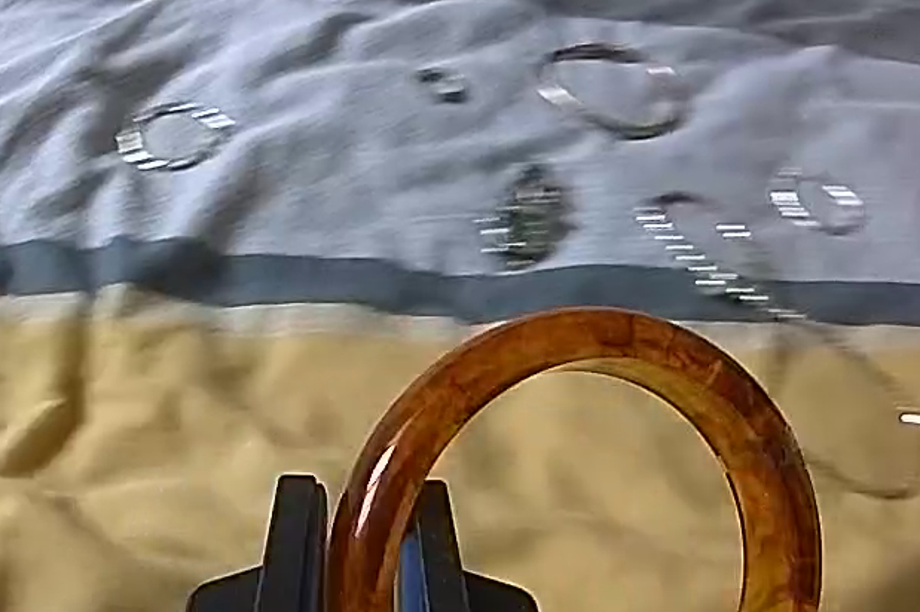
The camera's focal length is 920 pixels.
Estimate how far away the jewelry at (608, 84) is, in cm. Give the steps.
True span ≈ 7.1 cm
Edge pixels: (547, 57), (682, 118)
Span in pixels = √((682 - 547)² + (118 - 57)²) = 148 px
Depth = focal length · true span / span in pixels = 920 · 7.1 / 148 = 44.1 cm
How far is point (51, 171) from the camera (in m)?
0.34
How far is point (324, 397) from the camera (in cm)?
28.7
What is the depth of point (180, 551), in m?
0.24
